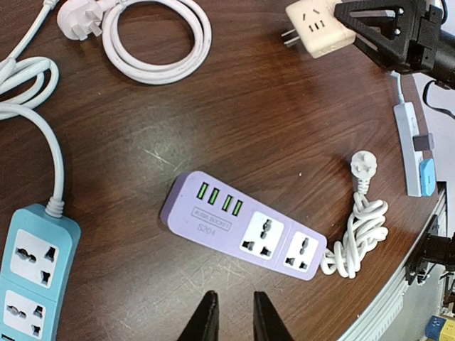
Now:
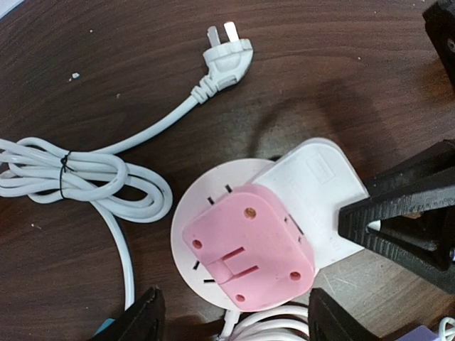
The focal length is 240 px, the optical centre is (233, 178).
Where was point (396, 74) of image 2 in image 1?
[238, 32]
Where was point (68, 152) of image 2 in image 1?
out of view
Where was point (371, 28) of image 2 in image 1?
out of view
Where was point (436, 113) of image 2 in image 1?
[284, 64]
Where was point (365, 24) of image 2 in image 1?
out of view
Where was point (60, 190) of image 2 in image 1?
out of view
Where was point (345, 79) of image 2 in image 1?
[182, 38]
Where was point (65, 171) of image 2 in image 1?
out of view
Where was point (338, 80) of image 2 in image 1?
[176, 39]
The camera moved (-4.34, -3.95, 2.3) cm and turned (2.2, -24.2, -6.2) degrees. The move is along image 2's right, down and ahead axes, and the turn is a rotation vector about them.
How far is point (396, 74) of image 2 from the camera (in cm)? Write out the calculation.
In image 1: (238, 32)
Lens distortion: too large to triangulate
Estimated depth ≈ 17.8 cm
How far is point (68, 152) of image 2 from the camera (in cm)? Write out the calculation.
In image 1: out of view, so can't triangulate
Estimated depth ≈ 15.4 cm
